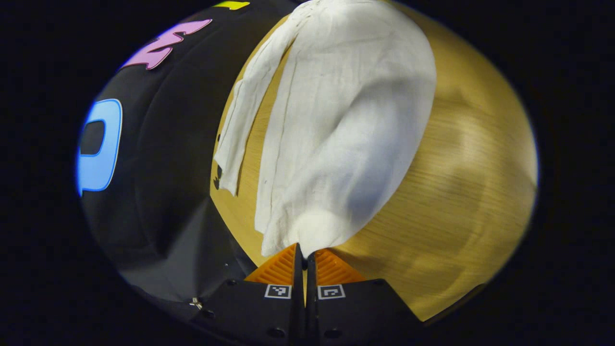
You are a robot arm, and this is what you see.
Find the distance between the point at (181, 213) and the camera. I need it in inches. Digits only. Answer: 15.7
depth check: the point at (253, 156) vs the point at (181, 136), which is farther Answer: point at (181, 136)
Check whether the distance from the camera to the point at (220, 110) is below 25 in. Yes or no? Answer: yes
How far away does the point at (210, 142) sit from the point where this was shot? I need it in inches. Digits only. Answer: 18.5
